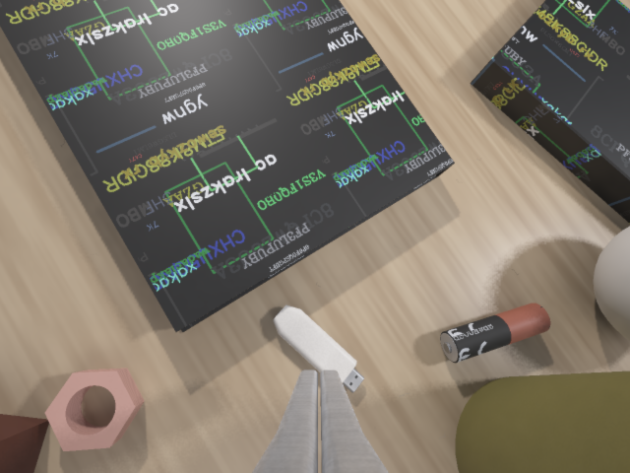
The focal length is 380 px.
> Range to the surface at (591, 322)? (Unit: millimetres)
The distance from the camera to the surface at (591, 322) comes out to 196 mm.
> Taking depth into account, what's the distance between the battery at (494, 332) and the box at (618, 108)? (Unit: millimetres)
Going straight from the battery at (494, 332) to the box at (618, 108) covers 145 mm.
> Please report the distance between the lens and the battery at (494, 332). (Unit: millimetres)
The range from the camera to the battery at (494, 332) is 170 mm.
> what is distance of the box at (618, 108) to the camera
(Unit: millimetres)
The depth of the box at (618, 108) is 207 mm.
